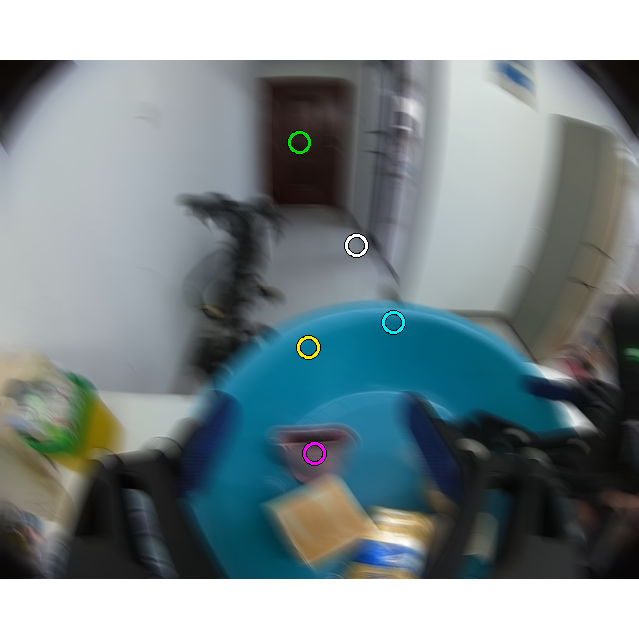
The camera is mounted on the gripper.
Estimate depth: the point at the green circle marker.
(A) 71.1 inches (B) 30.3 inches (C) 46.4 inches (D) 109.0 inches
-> D
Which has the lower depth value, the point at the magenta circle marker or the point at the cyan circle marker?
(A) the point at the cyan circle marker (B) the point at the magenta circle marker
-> B
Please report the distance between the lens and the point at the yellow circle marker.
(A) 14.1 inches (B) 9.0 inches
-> B
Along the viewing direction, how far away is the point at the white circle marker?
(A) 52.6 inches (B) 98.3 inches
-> B
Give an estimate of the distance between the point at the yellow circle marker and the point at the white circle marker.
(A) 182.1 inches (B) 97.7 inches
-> B
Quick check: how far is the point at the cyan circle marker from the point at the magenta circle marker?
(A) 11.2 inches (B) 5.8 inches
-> B
